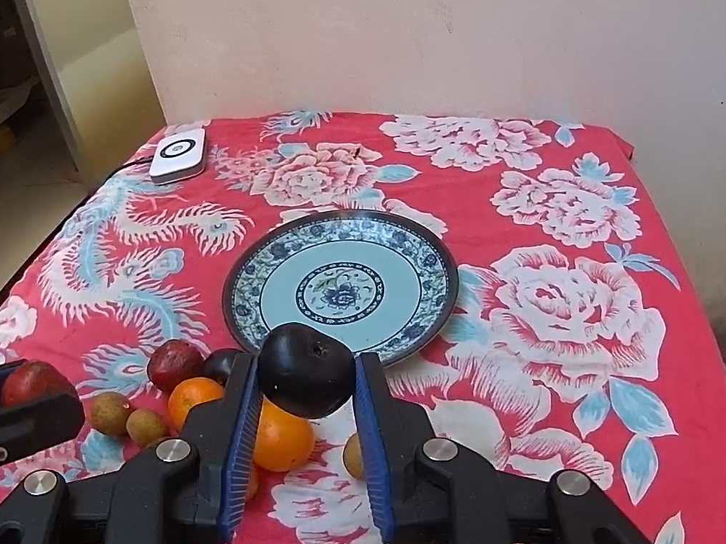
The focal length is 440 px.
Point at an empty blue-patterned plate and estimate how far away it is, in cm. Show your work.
Pixel: (425, 273)
Endpoints: (229, 272), (457, 296)
Span in pixels = √((457 - 229)² + (296 - 272)²) = 229 px
Real span ≈ 14.9 cm
Depth = focal length · real span / span in pixels = 440 · 14.9 / 229 = 28.6 cm
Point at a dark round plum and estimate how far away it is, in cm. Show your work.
Pixel: (307, 370)
Endpoints: (286, 412), (324, 335)
Span in pixels = √((324 - 286)² + (412 - 335)²) = 86 px
Real span ≈ 2.3 cm
Depth = focal length · real span / span in pixels = 440 · 2.3 / 86 = 11.8 cm
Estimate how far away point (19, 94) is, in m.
2.361
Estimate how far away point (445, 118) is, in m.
0.456
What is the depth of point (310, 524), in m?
0.176
